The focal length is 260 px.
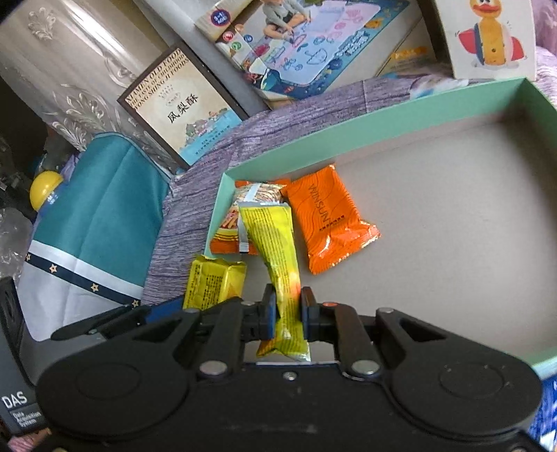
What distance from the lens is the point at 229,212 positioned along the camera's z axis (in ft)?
0.86

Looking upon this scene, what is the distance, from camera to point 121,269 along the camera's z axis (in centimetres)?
41.5

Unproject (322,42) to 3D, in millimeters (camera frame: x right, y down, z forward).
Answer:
(51, -276, 305)

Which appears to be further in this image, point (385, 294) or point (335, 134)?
point (335, 134)

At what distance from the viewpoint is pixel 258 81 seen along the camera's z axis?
1.250ft

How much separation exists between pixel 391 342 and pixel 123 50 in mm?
590

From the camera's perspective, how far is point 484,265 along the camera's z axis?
15.9cm

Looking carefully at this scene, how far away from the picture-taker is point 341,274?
22.7 centimetres

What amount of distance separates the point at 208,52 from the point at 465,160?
407 millimetres

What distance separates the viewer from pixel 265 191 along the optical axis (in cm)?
28.2

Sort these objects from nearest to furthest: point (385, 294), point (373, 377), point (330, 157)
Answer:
point (373, 377) → point (385, 294) → point (330, 157)

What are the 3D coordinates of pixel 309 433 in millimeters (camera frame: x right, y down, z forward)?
(4, 38, 37)

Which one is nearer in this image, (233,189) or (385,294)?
(385,294)

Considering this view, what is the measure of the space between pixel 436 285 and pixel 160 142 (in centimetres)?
50.0

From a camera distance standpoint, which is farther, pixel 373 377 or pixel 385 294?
pixel 385 294

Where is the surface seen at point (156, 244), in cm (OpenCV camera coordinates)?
(-25.0, 2.8, 45.2)

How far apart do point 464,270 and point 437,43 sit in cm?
33.7

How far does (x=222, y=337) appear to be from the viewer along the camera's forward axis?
0.07 m

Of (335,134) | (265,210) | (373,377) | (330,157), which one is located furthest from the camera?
(330,157)

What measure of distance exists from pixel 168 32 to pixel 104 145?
10.46 inches

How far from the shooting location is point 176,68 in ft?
1.21

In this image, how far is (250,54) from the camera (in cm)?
33.5

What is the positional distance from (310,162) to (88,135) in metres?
0.54
